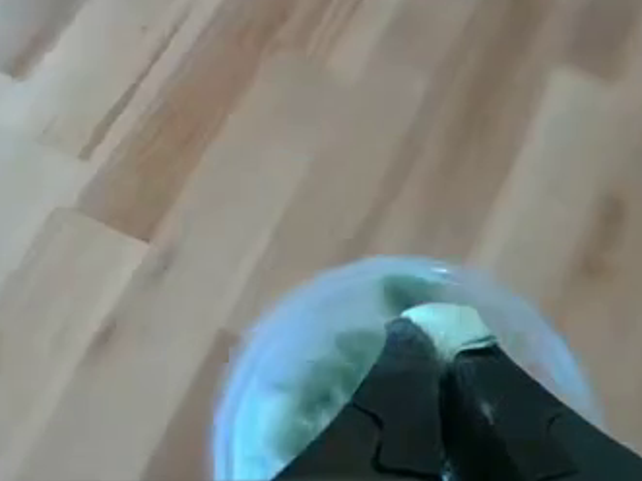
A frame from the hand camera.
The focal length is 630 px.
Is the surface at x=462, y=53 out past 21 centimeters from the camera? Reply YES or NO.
YES
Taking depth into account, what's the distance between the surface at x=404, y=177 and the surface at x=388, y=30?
~8.6 centimeters
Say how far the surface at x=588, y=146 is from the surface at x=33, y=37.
~28.0 centimeters
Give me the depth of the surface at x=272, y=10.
~33.2 centimeters
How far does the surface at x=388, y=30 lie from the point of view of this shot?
~33.0 centimeters
